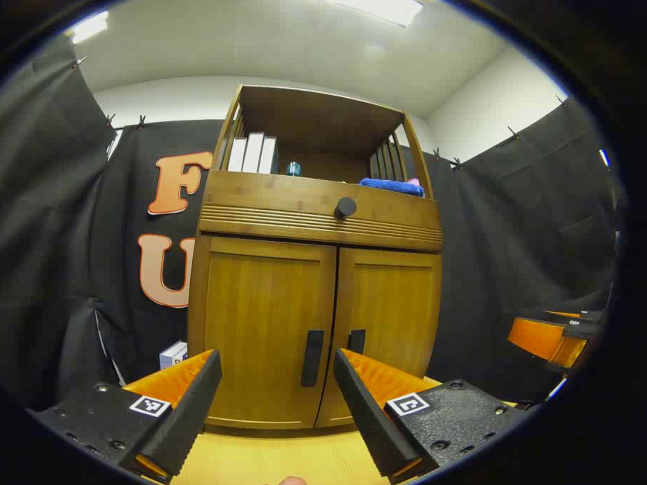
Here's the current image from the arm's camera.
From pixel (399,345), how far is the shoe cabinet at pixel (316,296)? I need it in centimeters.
25.8 cm.
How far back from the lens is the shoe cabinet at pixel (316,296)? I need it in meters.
0.437 m.
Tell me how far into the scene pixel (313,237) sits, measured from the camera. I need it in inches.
17.5 in.
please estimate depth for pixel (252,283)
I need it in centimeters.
40.7 cm.
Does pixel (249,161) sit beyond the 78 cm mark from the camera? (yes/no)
No.
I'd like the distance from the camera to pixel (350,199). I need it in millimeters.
446 mm.
